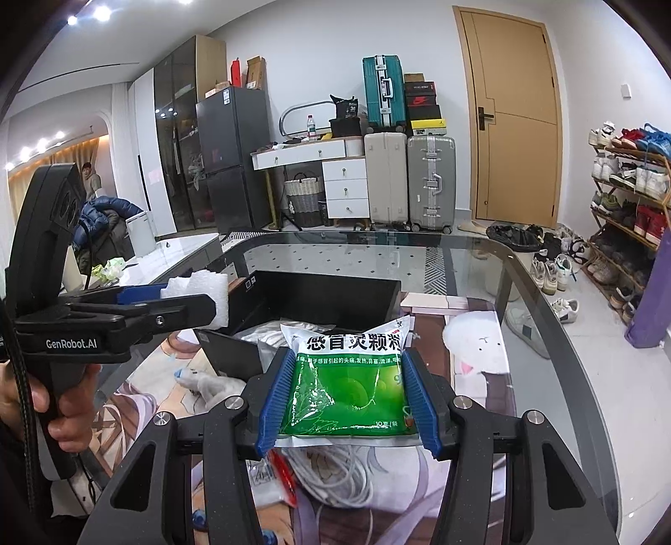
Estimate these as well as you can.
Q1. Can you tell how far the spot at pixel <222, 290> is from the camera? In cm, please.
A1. 15.0 cm

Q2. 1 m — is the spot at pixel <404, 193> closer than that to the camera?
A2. Nope

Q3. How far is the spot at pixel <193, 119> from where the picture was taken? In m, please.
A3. 1.834 m

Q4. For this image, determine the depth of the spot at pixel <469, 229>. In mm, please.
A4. 1845 mm

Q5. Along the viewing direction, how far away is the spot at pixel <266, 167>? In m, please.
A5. 1.947 m

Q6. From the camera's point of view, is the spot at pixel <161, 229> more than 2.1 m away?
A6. Yep

